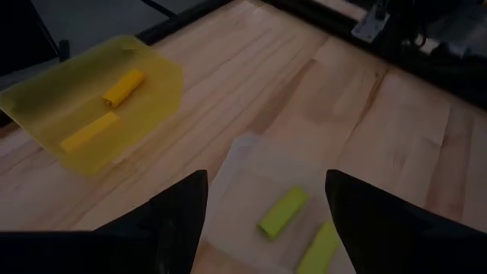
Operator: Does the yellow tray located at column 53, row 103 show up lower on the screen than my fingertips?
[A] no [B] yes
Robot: A
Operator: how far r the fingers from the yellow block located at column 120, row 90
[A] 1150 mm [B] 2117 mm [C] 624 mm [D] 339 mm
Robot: D
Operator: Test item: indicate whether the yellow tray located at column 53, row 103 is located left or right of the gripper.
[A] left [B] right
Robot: A
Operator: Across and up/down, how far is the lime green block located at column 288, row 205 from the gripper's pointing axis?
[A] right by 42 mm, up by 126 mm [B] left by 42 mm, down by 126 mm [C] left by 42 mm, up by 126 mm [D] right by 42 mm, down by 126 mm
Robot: D
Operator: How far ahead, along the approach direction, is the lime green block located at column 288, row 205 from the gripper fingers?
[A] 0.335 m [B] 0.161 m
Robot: B
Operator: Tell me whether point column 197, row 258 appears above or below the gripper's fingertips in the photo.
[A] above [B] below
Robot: B
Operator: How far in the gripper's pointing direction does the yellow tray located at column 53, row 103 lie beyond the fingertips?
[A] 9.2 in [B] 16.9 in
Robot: A
